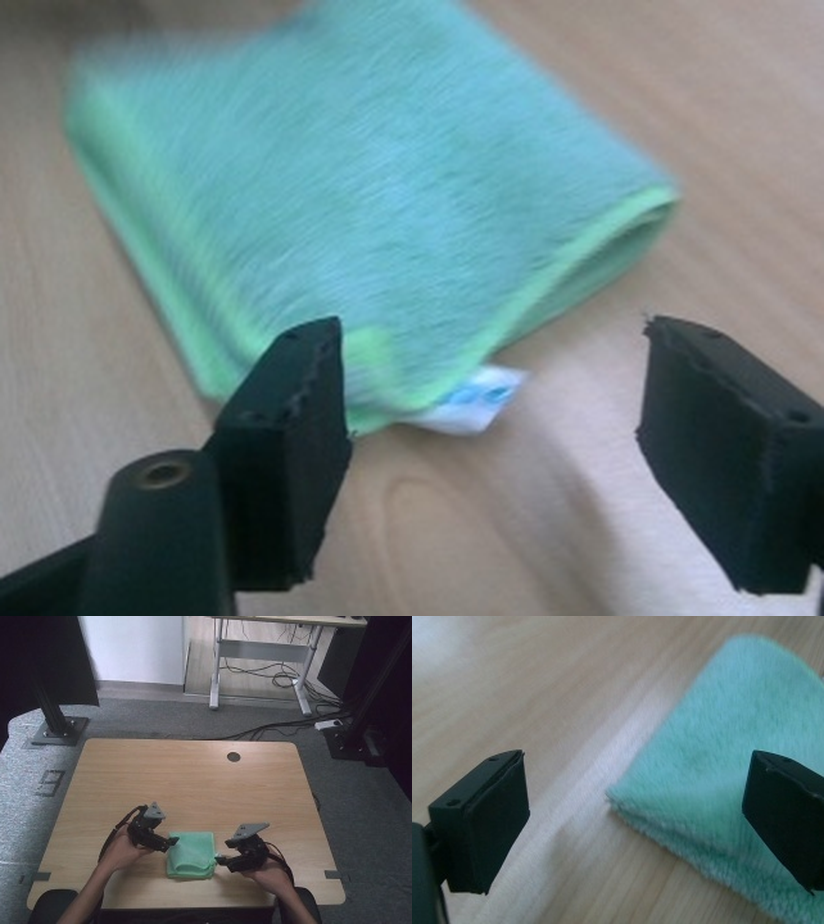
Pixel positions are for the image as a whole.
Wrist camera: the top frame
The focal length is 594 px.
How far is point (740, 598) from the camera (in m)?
0.127
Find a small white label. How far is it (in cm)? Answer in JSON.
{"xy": [476, 401], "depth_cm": 14.1}
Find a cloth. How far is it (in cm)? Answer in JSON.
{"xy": [372, 205], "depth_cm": 16.2}
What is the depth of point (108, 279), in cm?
18.3
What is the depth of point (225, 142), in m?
0.174
